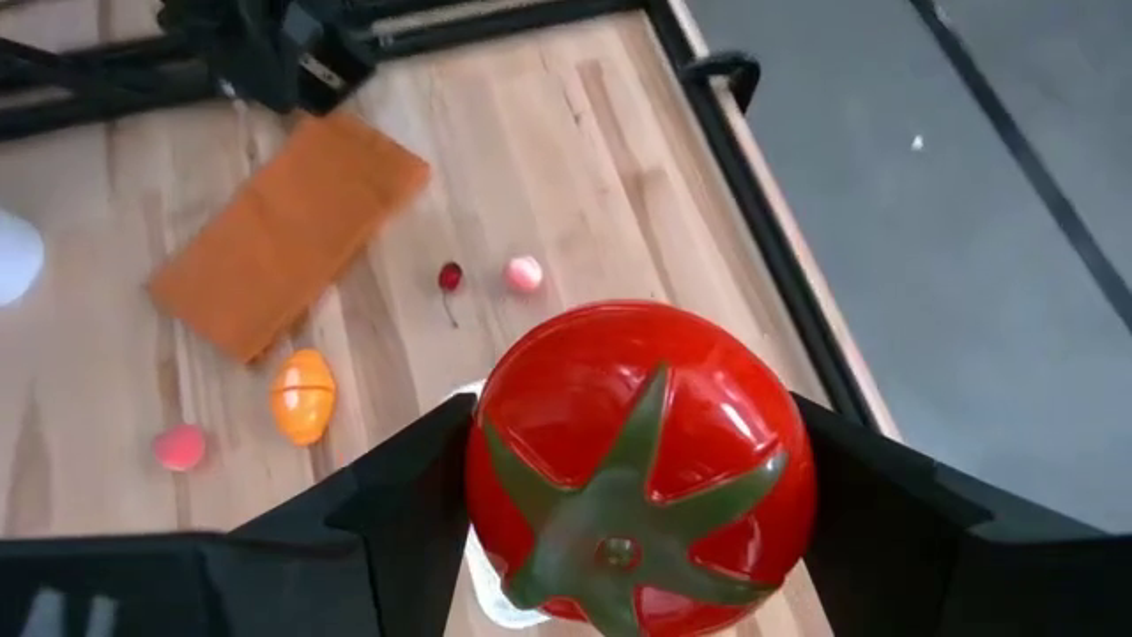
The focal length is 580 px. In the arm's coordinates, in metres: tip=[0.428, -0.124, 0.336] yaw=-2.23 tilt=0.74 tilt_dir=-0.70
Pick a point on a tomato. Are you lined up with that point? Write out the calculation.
Tomato: at (642, 492)
Where the gripper would land if it went straight down: (632, 418)
Offset right in the image ≈ -0.003 m
Offset up in the image ≈ -0.016 m
Image right, in the arm's axes = (cos(yaw), sin(yaw)) = (cos(-2.23), sin(-2.23)) = (-0.612, -0.790)
Image up, in the arm's axes = (-sin(yaw), cos(yaw)) = (0.790, -0.612)
Move = offset right × image right + offset up × image up = -0.003 × (-0.612, -0.790) + (-0.016) × (0.790, -0.612) = (-0.011, 0.012) m
New position = tip + move = (0.428, -0.124) + (-0.011, 0.012) = (0.417, -0.112) m
Length of the move = √((-0.011)² + 0.012²) = 0.016 m
Lined up (within 0.02 m)? 0.016 < 0.02, so yes
